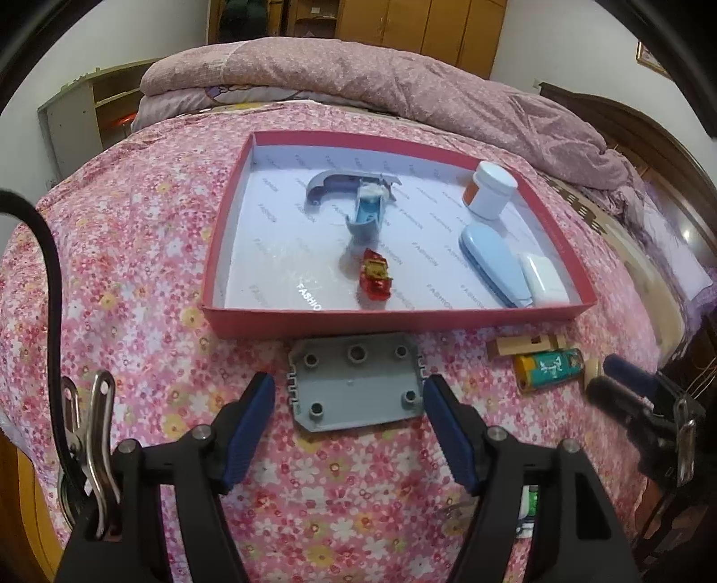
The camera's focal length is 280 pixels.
**Is the grey plate located at (359,386) skinnier than 30 millimetres? Write 1 for yes and 0 for no.**
0

**Which 3D move takes the red tray located at (395,321) to the grey plate located at (359,386), stated as camera left/right, up/down and forward/back distances? Give it in mm. Use signs: + is right and down and forward.**
(-17, +31, +0)

